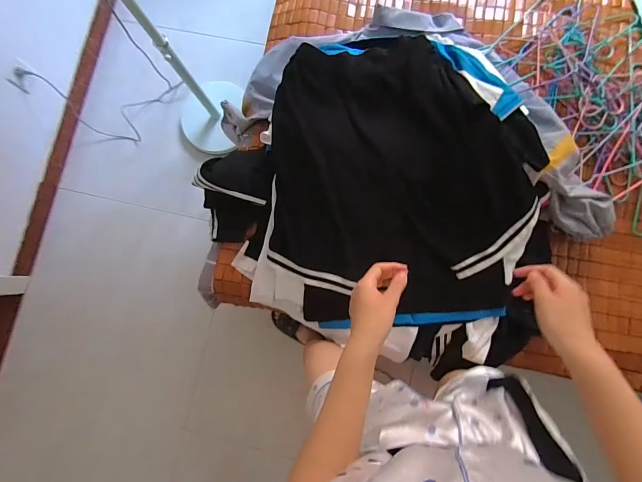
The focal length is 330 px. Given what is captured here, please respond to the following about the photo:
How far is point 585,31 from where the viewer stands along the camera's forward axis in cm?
84.6

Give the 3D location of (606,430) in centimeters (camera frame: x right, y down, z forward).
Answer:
(29.9, 19.9, 34.8)

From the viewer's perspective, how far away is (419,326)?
0.782 metres

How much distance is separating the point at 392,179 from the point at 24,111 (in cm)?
141.6

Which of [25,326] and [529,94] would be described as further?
[25,326]

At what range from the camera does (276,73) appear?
2.797ft

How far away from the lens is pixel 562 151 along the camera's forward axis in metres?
0.743

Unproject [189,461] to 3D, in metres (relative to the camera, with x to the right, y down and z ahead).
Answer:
(-0.508, 0.854, 1.283)

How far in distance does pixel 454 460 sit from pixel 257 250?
62.6 cm

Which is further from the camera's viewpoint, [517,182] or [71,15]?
[71,15]

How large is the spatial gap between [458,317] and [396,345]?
0.157 meters

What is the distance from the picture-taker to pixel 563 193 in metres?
0.741

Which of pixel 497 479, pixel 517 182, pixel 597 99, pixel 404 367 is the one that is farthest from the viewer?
pixel 404 367

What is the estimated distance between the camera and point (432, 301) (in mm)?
760

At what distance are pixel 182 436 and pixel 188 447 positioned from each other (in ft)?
0.171

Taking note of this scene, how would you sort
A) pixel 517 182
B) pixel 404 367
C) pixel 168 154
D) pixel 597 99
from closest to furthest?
pixel 517 182
pixel 597 99
pixel 404 367
pixel 168 154

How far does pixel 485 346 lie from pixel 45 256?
167.8 cm

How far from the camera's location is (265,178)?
79.1 cm

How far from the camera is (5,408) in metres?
1.331

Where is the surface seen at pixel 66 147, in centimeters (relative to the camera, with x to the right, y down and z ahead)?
(-111.2, -41.0, 145.2)

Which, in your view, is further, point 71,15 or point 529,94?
point 71,15

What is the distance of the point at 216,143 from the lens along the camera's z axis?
54.55 inches

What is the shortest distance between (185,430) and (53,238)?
0.977 m
